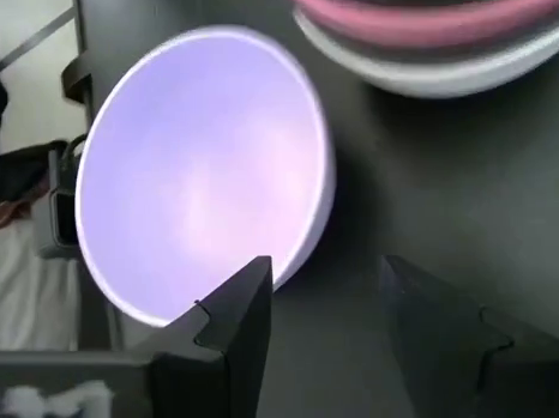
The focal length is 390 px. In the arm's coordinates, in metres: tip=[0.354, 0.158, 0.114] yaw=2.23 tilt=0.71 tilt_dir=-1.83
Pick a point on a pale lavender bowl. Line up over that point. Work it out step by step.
Pale lavender bowl: pixel (204, 194)
Going straight down, the gripper lands at: (409, 273)
Offset right in the image: about -0.122 m
Offset up in the image: about 0.052 m
Image right, in the arm's axes = (cos(yaw), sin(yaw)) = (cos(2.23), sin(2.23)) = (-0.612, 0.790)
Image up, in the arm's axes = (-sin(yaw), cos(yaw)) = (-0.790, -0.612)
Move = offset right * image right + offset up * image up = -0.122 * (-0.612, 0.790) + 0.052 * (-0.790, -0.612) = (0.034, -0.128) m
New position = tip + move = (0.354, 0.158) + (0.034, -0.128) = (0.388, 0.030) m
Distance to move = sqrt(0.034^2 + (-0.128)^2) = 0.132 m
Lined up already (within 0.02 m)? 0.132 >= 0.02, so no
